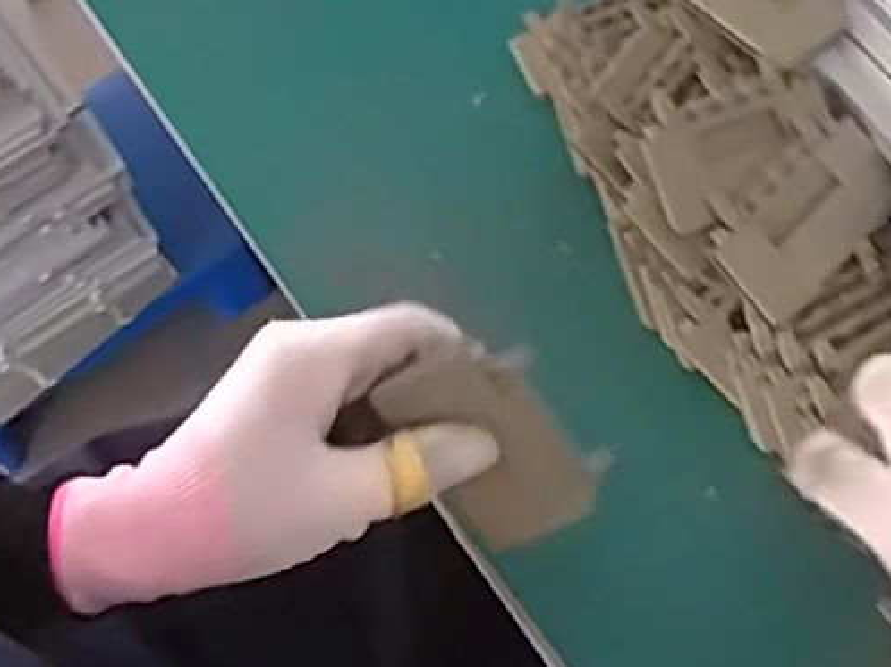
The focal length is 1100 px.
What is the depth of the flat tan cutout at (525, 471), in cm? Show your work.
Endpoints: (428, 357), (567, 527)
True size ≈ 7.5 cm
Size in pixels = sqrt((567 - 428)^2 + (527 - 357)^2) = 220 px
Distance from the camera = focal length * true size / size in pixels = 1100 * 7.5 / 220 = 37.5 cm
